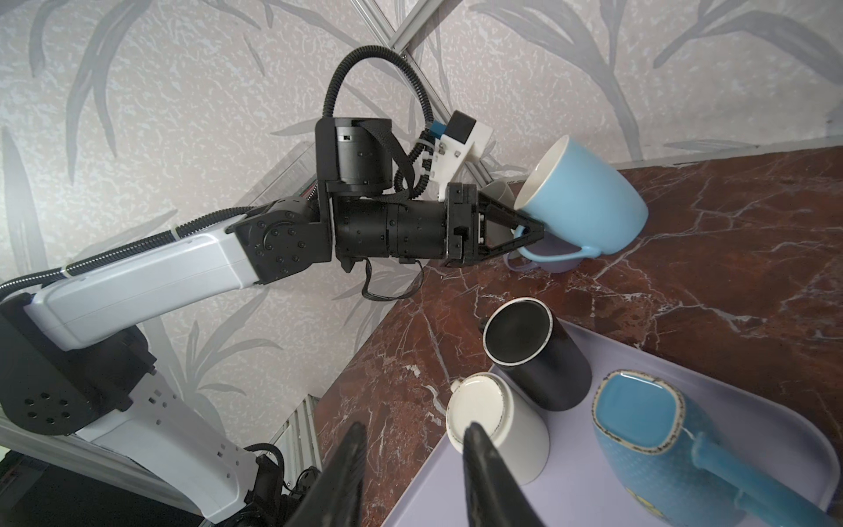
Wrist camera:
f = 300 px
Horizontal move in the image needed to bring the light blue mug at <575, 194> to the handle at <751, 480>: right.
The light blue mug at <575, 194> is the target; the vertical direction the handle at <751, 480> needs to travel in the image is up.
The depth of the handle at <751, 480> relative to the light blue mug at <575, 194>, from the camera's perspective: closer.
